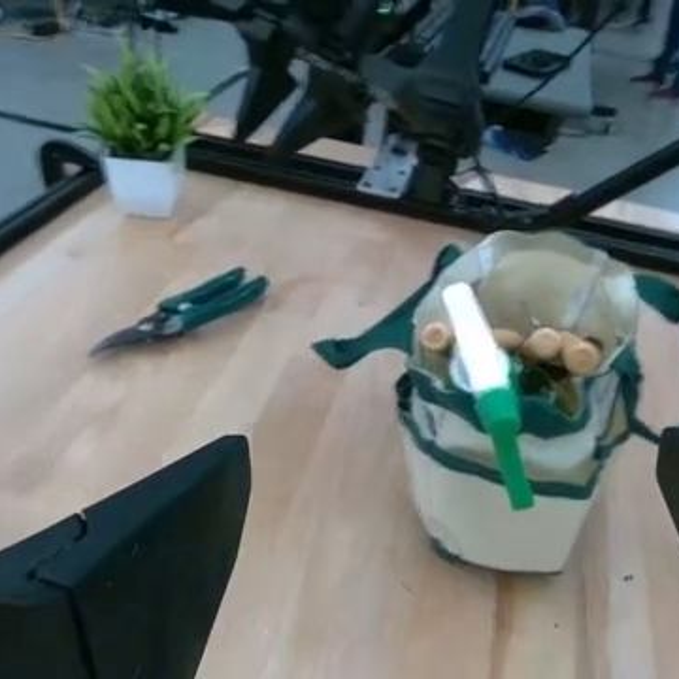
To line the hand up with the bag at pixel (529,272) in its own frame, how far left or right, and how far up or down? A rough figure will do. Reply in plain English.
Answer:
The alignment correction needed for the bag at pixel (529,272) in the gripper's frame is 8 centimeters right and 4 centimeters down.
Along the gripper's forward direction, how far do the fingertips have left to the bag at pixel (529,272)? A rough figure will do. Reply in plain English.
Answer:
The forward offset of the bag at pixel (529,272) from the gripper's fingertips along the approach axis is 32 centimeters.
